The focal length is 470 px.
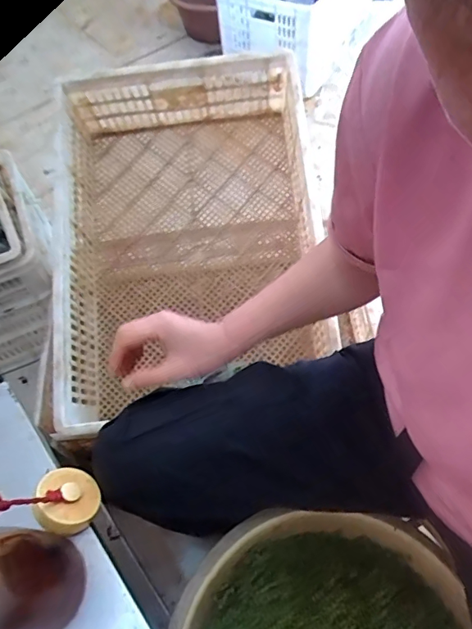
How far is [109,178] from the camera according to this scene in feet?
3.28

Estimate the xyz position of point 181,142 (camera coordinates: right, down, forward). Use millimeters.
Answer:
(-117, -370, 1017)

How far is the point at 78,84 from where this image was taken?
901mm

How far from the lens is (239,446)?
0.50 meters

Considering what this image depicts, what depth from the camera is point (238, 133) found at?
1.04 m

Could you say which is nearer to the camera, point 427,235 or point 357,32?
point 427,235

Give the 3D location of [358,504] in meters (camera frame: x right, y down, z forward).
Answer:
(0.137, 0.213, 0.530)

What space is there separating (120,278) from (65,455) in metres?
0.37

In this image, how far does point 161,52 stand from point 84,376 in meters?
1.67

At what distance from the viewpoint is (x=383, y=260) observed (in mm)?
348

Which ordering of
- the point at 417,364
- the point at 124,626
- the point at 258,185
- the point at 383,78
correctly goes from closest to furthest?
1. the point at 383,78
2. the point at 417,364
3. the point at 124,626
4. the point at 258,185

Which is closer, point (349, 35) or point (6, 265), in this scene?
point (6, 265)

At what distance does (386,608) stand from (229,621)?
18.0cm

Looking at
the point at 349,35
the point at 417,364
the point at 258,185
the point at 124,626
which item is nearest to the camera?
the point at 417,364

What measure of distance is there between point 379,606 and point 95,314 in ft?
2.19

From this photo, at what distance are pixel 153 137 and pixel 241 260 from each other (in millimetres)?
352

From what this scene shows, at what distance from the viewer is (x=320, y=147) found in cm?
150.3

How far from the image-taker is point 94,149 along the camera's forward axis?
1023mm

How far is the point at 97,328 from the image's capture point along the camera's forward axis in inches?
36.05

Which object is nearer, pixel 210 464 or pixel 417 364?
pixel 417 364

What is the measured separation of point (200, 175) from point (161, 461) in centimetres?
68.9

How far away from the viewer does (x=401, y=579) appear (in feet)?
1.88

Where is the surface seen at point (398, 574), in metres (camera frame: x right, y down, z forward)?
(0.197, 0.315, 0.574)
